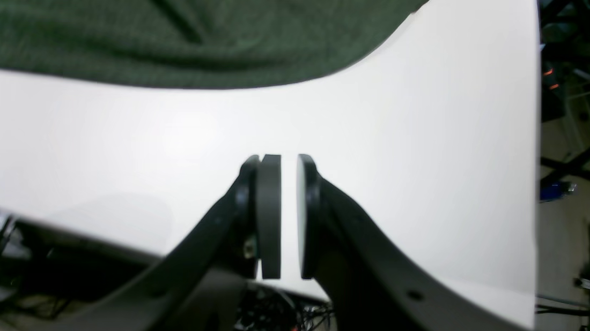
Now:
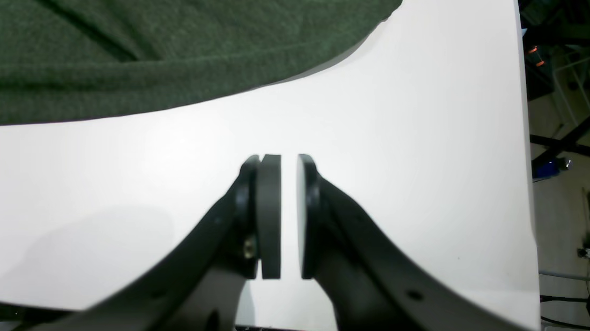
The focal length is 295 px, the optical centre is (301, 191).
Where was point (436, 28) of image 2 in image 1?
[457, 33]
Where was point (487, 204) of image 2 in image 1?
[491, 208]
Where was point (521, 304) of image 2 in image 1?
[518, 309]
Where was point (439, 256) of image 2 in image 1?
[441, 250]
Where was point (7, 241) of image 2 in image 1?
[41, 170]
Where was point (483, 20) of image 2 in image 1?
[502, 32]
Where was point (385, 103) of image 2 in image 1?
[402, 96]
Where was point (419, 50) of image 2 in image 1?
[438, 51]
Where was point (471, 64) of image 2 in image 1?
[487, 72]
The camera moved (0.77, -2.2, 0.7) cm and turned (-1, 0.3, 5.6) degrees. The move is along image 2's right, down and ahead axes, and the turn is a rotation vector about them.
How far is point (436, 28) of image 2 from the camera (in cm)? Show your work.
Match in image 1: (457, 33)
Lens distortion: small
With the camera's turn undone = (457, 33) rotated by (1, -0.3, -5.6) degrees = (440, 12)
Shift in y = 12 - 28 = -16 px
Pixels from centre = 12 - 191 = -179 px
Depth = (focal length × move down - pixels from centre × move ahead) / shift = (295 × (-2.2) - (-179) × 0.7) / (-16) = (-649 - (-125.3)) / (-16) = -523.7 / (-16) = 32.7 cm
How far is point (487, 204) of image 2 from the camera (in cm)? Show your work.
Match in image 1: (491, 208)
Lens distortion: small
With the camera's turn undone = (491, 208) rotated by (1, -0.3, -5.6) degrees = (489, 184)
Shift in y = 184 - 204 = -20 px
Pixels from centre = 184 - 191 = -7 px
Depth = (focal length × move down - pixels from centre × move ahead) / shift = (295 × (-2.2) - (-7) × 0.7) / (-20) = (-649 - (-4.9)) / (-20) = -644.1 / (-20) = 32.2 cm
